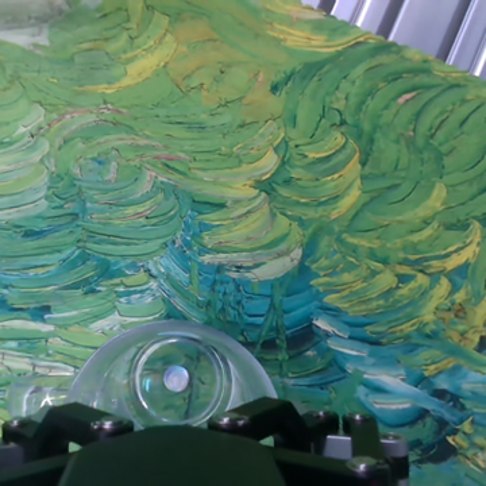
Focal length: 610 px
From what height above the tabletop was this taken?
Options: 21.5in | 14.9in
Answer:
14.9in
